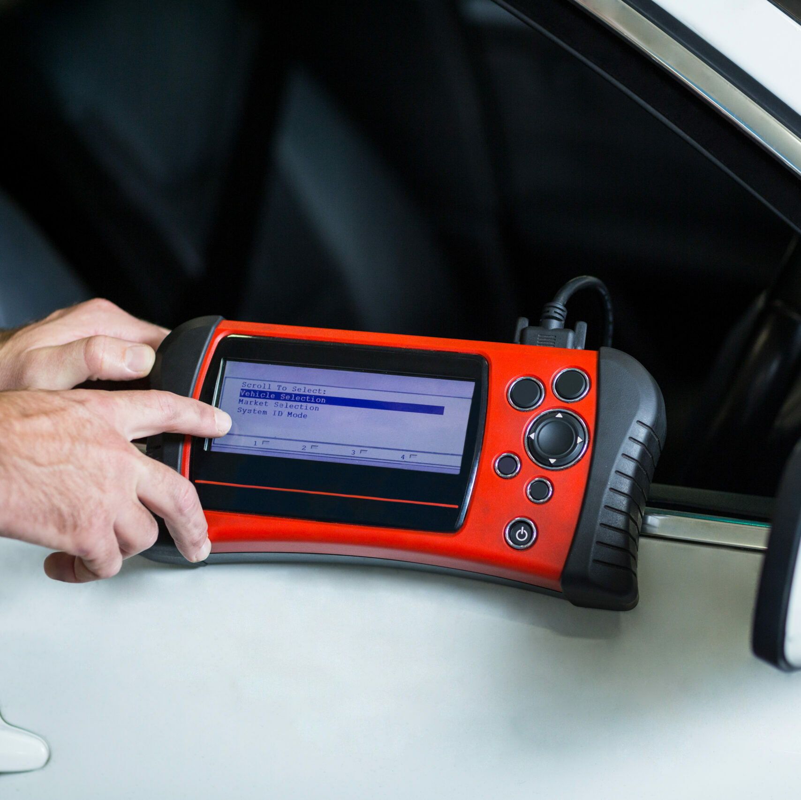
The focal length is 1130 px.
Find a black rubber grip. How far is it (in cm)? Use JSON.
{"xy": [616, 484], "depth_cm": 59.0}
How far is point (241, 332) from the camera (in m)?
0.66
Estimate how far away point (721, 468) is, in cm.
89.9
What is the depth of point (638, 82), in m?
0.60
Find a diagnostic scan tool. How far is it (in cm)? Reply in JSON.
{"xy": [422, 450], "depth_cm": 62.1}
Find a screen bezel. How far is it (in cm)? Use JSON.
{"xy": [338, 478], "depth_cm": 62.3}
